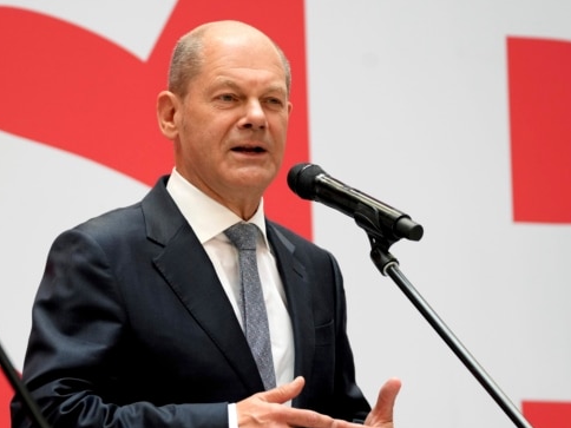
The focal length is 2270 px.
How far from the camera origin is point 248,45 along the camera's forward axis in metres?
5.06

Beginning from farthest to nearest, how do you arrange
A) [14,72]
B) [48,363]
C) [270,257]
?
[14,72] > [270,257] > [48,363]

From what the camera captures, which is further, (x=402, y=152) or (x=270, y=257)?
(x=402, y=152)

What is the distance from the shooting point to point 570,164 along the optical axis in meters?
7.55

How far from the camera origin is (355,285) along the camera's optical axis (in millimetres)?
6952

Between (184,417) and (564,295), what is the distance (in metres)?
3.41

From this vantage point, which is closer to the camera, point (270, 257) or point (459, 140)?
point (270, 257)

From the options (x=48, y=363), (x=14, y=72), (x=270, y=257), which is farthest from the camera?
(x=14, y=72)

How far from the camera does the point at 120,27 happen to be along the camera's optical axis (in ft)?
21.7

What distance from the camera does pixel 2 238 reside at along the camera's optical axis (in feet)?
20.5

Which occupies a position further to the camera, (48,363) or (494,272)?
(494,272)

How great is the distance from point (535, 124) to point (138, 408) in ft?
11.5

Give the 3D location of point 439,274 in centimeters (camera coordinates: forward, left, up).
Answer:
(711, -48, -19)

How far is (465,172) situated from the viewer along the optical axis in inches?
286

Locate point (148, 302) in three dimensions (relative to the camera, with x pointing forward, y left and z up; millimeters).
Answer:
(4540, 275, -177)

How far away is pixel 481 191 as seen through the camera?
23.9ft

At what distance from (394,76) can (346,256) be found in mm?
656

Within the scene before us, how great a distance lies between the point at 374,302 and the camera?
6.97 metres

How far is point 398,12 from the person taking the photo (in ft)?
23.8

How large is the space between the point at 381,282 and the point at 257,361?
2.34 meters

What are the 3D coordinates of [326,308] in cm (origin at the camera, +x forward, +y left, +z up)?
(523, -9, -22)

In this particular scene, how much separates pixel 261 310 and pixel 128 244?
0.34 metres

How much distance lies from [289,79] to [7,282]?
126cm
